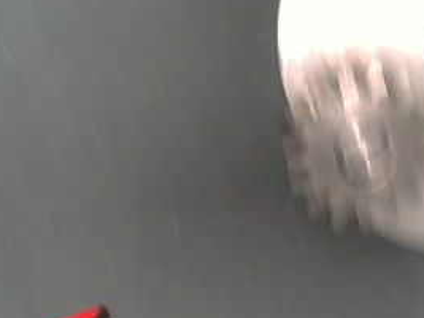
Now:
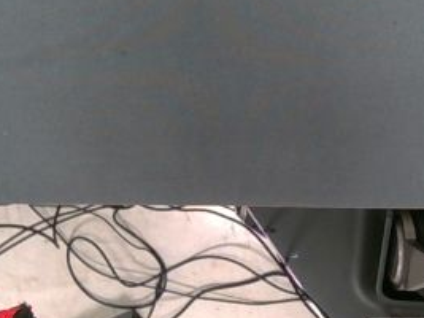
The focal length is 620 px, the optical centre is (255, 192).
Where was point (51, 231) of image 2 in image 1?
out of view
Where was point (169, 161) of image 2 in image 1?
out of view
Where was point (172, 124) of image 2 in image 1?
out of view
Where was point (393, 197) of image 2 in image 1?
out of view
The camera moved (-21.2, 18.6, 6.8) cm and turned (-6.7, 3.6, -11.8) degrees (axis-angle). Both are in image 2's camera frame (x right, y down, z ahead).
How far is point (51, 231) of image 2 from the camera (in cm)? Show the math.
Same point in image 1: out of view, so can't triangulate
Depth by eye ≈ 135.3 cm
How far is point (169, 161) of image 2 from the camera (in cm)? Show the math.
Same point in image 1: out of view, so can't triangulate
Depth by eye ≈ 24.5 cm
